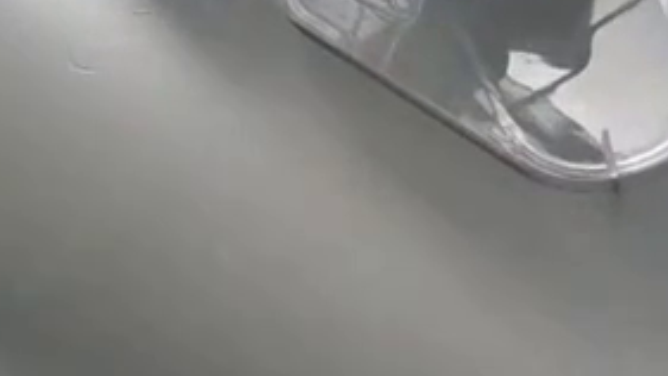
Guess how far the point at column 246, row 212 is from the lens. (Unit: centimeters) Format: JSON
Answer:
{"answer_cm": 23.3}
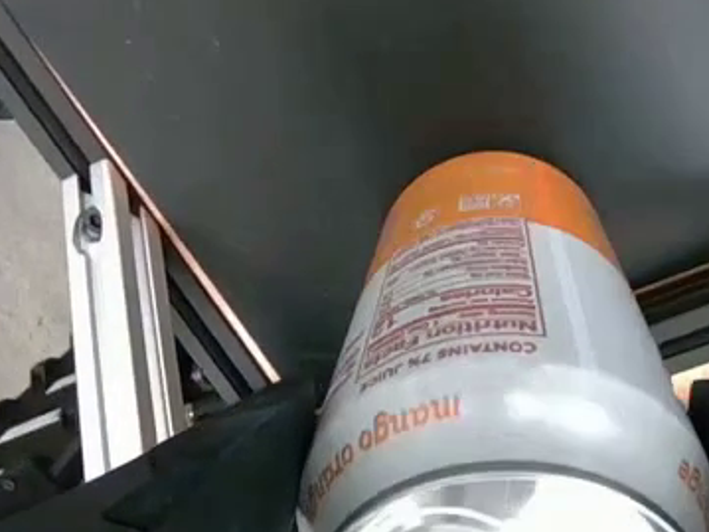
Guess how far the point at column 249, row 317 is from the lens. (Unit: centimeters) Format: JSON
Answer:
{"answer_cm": 21.6}
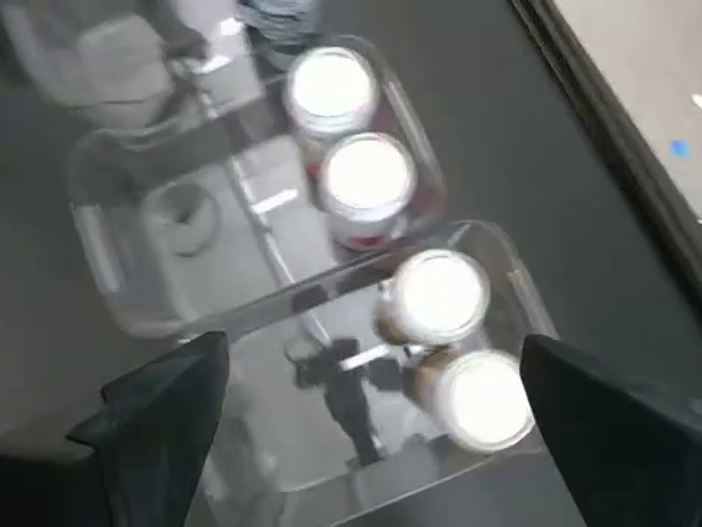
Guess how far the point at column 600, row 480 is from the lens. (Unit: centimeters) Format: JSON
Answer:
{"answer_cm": 8.2}
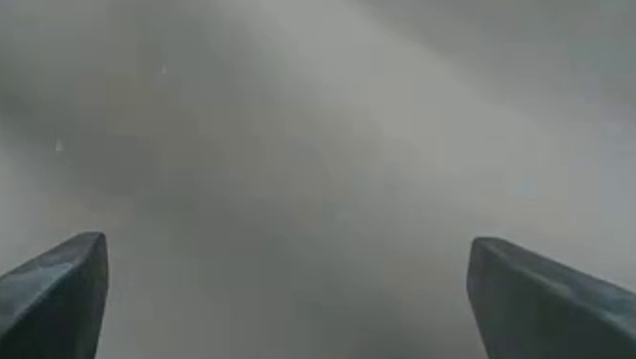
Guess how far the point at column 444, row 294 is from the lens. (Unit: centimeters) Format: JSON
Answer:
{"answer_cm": 17.3}
